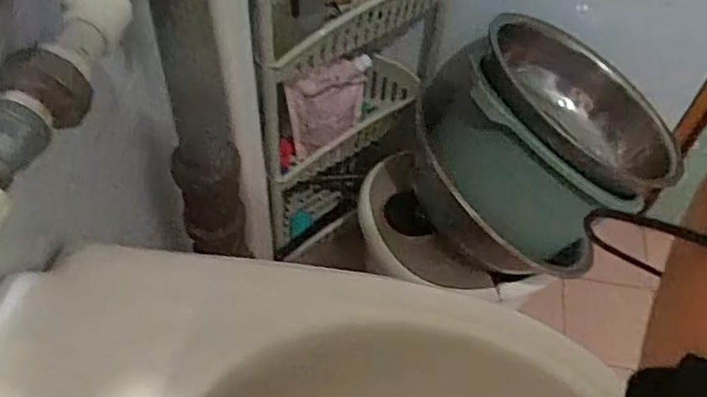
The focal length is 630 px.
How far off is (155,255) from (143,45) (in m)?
0.20

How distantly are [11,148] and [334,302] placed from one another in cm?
26.0

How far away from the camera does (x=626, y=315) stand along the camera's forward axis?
1.11m

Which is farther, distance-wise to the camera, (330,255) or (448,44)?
(330,255)

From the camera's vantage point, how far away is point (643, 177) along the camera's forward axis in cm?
98.4

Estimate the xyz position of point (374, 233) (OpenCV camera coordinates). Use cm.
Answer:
(4.0, 6.5, 119.1)

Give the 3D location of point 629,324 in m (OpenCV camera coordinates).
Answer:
(0.488, 0.223, 1.123)

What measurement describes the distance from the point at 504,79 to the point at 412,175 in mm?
305

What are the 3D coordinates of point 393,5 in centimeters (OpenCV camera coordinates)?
(6.8, -32.4, 106.1)

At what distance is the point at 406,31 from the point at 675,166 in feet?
1.70

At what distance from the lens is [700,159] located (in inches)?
53.87

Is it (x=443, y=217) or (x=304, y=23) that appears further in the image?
(x=443, y=217)

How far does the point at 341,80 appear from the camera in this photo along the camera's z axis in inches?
43.99

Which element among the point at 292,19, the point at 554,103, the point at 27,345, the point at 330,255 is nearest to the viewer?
the point at 27,345

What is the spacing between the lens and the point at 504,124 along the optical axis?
3.074 ft

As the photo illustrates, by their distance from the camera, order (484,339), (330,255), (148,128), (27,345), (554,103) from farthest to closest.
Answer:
1. (330,255)
2. (554,103)
3. (148,128)
4. (484,339)
5. (27,345)

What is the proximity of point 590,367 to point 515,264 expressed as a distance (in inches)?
24.61

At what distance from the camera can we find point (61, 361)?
0.42 m

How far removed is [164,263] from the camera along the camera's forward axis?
483 millimetres

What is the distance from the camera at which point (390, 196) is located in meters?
1.22

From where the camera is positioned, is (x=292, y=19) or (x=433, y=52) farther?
(x=433, y=52)

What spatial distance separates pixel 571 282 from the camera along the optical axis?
109.8 cm

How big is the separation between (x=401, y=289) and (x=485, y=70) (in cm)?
56.3
